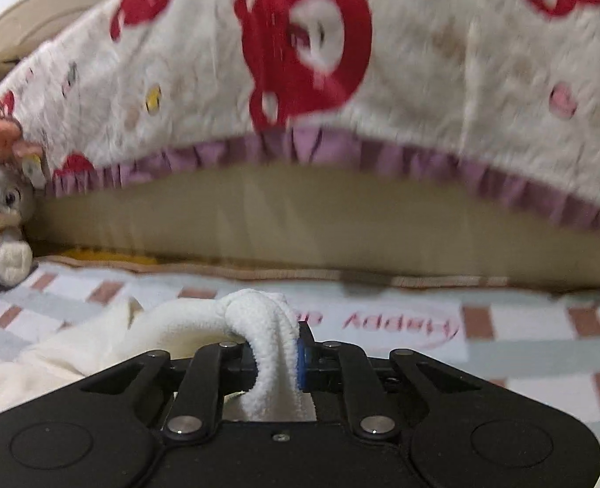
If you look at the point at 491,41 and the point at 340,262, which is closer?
the point at 491,41

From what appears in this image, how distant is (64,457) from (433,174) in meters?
0.418

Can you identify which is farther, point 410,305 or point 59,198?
point 59,198

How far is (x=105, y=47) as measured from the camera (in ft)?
1.491

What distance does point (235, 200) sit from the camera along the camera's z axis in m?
0.521

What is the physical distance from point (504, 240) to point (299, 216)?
0.310 m

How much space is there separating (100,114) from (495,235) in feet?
2.287

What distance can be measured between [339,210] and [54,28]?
840 mm

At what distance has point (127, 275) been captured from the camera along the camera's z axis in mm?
591

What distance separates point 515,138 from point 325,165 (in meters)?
0.256

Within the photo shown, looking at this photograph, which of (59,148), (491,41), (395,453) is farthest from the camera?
(59,148)

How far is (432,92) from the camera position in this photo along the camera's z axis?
0.333 meters

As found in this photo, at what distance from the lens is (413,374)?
0.079 meters

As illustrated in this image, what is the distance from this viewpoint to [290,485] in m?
0.042

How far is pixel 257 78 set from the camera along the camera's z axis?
1.291ft

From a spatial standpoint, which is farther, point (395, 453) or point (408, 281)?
point (408, 281)

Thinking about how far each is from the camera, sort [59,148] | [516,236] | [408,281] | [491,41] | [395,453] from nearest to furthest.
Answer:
[395,453]
[491,41]
[516,236]
[408,281]
[59,148]

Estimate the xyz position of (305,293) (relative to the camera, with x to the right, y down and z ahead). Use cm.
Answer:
(0.9, 7.4, 49.2)

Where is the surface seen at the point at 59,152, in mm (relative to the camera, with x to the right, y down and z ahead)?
(-545, -221, 585)

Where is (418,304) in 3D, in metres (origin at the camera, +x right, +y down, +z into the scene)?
(0.168, 0.083, 0.441)

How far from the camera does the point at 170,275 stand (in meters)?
0.577

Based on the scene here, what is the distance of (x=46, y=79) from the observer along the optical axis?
0.534 m

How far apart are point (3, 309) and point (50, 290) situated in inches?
5.97
